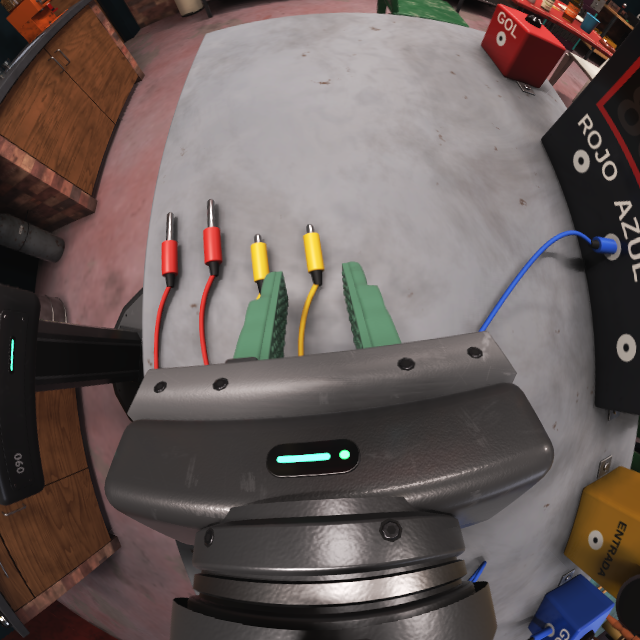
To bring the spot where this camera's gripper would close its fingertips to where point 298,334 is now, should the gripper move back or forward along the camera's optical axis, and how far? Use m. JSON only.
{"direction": "forward", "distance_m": 0.039}

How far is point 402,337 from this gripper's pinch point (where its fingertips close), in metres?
0.079

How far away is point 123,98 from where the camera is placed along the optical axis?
115.0 cm

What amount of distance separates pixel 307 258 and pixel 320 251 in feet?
0.035

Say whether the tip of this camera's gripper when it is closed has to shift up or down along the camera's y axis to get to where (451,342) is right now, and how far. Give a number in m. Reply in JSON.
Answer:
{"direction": "down", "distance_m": 0.029}

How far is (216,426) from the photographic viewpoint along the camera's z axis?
61 millimetres

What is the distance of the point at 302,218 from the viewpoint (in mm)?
210

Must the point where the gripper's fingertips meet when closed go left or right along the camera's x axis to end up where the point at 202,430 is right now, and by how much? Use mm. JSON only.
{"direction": "left", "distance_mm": 25}

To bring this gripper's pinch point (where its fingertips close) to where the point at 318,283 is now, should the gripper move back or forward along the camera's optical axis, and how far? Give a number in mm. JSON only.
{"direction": "forward", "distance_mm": 32}

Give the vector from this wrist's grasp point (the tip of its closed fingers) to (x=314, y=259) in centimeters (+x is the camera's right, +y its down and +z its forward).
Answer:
(0.0, -2.0, 3.1)

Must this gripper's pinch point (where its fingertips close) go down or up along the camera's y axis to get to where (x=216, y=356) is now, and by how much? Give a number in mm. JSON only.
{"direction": "down", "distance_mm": 50}

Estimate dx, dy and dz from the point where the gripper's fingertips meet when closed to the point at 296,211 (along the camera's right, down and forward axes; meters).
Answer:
(-0.015, -0.063, 0.048)

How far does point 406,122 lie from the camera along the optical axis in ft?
0.708

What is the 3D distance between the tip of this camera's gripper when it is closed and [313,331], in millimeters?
49

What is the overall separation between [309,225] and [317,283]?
0.045 m

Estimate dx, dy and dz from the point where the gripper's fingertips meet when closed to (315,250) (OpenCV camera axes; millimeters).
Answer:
(0, -27, 32)

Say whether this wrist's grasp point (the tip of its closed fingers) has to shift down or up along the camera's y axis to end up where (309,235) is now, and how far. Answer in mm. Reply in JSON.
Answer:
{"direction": "up", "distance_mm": 38}

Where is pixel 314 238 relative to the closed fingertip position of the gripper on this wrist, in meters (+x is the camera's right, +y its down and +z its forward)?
(-0.001, -0.036, 0.033)

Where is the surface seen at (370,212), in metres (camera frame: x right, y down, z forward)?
(0.039, -0.084, 0.208)
